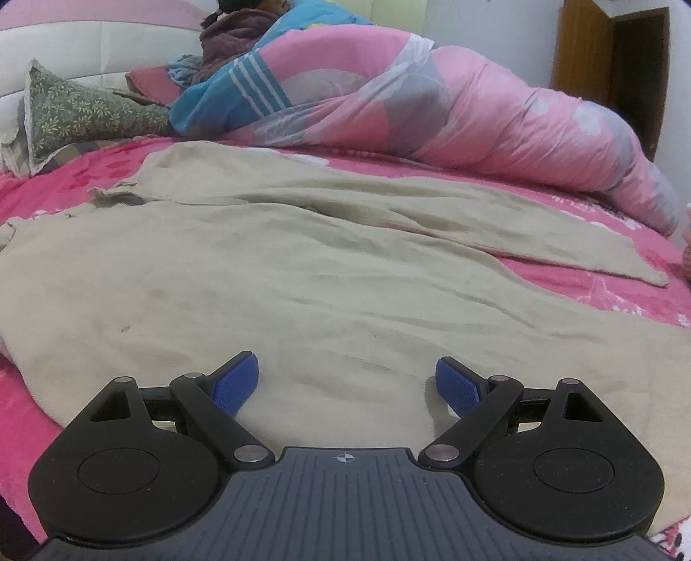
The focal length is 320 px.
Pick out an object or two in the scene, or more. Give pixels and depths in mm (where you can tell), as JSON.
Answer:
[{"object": "beige trousers", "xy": [268, 276], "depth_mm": 202}, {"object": "pink bedspread", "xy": [639, 298]}]

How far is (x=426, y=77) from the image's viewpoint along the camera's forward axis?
47.7cm

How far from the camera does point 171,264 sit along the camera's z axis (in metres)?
0.20

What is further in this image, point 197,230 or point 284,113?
point 284,113

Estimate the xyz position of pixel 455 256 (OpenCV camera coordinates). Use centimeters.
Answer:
(8.6, -2.3, 25.2)

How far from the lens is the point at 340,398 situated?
133 mm

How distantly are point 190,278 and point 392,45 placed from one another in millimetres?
556

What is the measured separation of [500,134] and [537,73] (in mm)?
2046

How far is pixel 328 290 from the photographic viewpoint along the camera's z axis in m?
0.20

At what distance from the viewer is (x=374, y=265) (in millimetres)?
227

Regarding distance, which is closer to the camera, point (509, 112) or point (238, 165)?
point (238, 165)

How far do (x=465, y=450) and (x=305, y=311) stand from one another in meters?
0.13

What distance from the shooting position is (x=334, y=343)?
0.16m

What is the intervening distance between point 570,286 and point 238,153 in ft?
1.38

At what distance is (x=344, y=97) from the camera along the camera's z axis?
1.679ft

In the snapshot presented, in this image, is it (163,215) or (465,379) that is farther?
(163,215)

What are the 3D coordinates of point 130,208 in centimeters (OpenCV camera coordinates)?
(-21.3, -7.5, 25.9)

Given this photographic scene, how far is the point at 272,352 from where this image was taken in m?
0.15
